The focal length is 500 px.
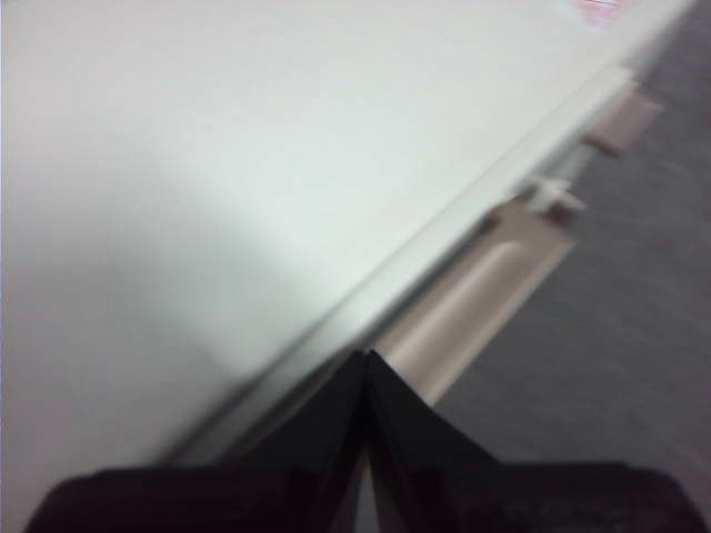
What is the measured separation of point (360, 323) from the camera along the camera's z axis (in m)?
0.14

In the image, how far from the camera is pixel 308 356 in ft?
0.43

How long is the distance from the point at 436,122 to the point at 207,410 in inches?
4.37

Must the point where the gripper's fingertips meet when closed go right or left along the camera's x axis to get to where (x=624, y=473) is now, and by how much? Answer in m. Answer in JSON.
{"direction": "right", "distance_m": 0.028}

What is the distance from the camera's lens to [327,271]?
0.463 ft

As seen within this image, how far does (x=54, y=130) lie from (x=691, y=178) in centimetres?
46.6

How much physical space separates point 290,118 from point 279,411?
0.294 feet

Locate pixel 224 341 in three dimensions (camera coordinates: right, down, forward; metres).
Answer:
(-0.036, 0.019, 0.132)

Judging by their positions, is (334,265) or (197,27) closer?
(334,265)

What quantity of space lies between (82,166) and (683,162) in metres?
0.47

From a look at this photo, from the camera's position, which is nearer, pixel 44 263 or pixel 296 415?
pixel 296 415

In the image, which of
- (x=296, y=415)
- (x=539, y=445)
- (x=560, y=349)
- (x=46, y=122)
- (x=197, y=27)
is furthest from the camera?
(x=560, y=349)

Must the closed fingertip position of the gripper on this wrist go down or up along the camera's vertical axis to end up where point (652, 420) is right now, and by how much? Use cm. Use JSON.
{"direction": "down", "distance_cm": 6.9}

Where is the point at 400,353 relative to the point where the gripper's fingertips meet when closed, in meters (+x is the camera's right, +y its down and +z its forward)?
(0.009, -0.006, 0.013)

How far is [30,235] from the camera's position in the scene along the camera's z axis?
136 millimetres

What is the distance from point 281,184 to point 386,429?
8.5 centimetres

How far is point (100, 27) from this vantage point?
167 millimetres

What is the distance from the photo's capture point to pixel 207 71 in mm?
164

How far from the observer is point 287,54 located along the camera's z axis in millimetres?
169

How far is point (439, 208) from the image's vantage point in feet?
0.50

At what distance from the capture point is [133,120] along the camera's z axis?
15.4 cm

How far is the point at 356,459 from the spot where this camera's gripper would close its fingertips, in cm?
2.0

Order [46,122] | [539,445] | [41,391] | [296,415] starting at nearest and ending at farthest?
[296,415]
[41,391]
[46,122]
[539,445]

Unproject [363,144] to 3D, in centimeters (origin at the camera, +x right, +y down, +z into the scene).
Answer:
(0.0, -3.9, 15.9)

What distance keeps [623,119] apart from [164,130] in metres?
0.20

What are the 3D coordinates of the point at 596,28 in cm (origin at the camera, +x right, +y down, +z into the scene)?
(8.7, -9.0, 19.0)

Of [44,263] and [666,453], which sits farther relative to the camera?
[666,453]
